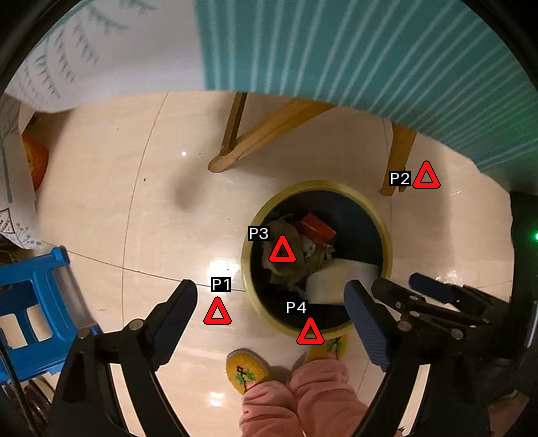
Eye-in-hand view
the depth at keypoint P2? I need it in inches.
22.7

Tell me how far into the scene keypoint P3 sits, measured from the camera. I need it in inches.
15.1

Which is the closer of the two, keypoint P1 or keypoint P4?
keypoint P4

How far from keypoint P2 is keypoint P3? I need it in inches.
24.6

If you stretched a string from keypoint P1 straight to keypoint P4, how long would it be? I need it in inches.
11.5

